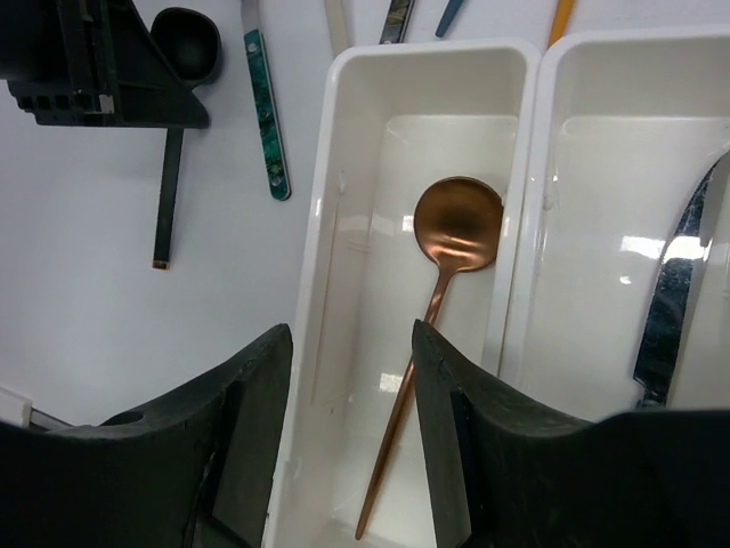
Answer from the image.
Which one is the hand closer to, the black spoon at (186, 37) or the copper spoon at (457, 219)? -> The copper spoon.
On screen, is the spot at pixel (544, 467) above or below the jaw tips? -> Below.
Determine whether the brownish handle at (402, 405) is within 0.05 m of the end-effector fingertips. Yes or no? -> No.
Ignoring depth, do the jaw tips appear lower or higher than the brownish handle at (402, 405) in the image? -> Higher.
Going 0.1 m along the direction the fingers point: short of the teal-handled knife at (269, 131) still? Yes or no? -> Yes.
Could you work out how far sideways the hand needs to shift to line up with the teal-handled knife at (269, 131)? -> 0.057 m left.
